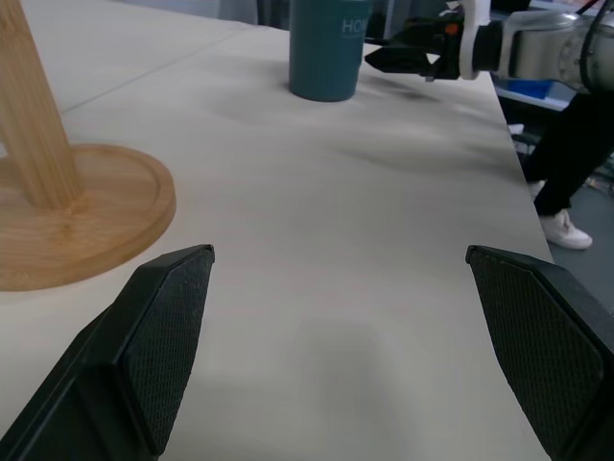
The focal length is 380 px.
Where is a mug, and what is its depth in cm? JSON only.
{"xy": [327, 48], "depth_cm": 36.1}
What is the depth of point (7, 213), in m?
0.203
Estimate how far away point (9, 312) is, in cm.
16.8
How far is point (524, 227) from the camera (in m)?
0.263
